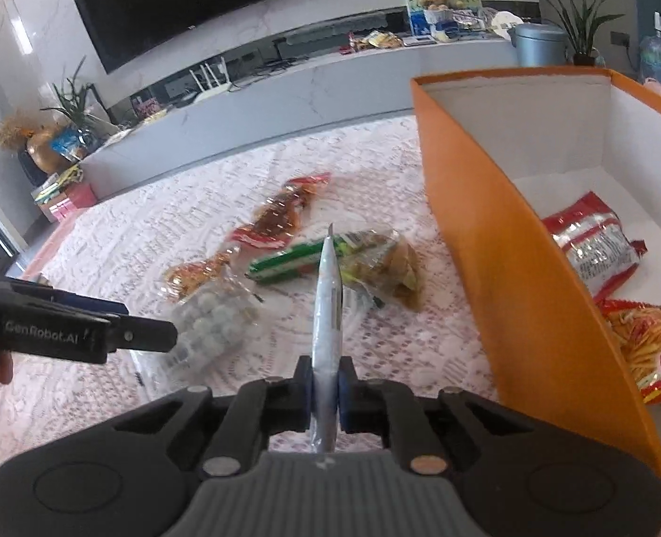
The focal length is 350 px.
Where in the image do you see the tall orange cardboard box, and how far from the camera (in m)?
(486,227), 0.158 m

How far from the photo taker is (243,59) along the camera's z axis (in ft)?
5.242

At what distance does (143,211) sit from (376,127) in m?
0.371

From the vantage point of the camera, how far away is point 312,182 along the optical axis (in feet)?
1.228

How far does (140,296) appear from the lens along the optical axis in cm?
33.4

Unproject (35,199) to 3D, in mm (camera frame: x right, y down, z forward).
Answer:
(-2081, -519, 1804)

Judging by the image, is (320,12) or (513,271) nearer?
(513,271)

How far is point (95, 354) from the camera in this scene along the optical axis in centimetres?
12.9

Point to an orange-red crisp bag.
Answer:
(660,354)

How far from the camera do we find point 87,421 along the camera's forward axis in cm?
23.0

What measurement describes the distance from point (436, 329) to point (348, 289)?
0.247 feet

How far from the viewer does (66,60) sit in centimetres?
142.2

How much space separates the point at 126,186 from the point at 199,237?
190.2 centimetres

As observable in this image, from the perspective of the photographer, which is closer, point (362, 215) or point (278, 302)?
point (278, 302)

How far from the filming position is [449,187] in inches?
8.42

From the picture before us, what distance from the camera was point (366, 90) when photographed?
4.871 ft

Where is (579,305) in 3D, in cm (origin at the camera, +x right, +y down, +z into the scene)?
(7.2, 1.0, 8.3)

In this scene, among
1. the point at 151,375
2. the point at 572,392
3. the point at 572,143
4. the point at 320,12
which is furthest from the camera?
the point at 320,12

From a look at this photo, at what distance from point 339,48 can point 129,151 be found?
1.285m
